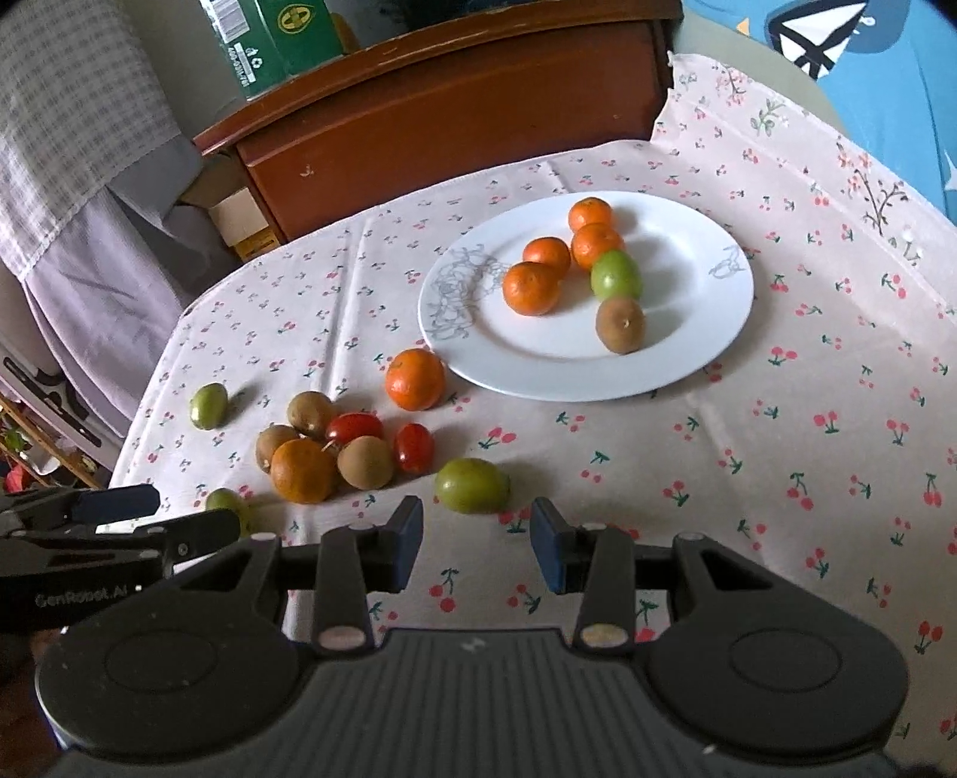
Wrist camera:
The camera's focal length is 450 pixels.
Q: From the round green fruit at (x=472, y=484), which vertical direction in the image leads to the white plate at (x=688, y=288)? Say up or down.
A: Up.
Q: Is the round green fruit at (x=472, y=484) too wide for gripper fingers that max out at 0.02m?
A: Yes.
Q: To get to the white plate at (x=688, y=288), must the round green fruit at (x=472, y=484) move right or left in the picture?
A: Right.
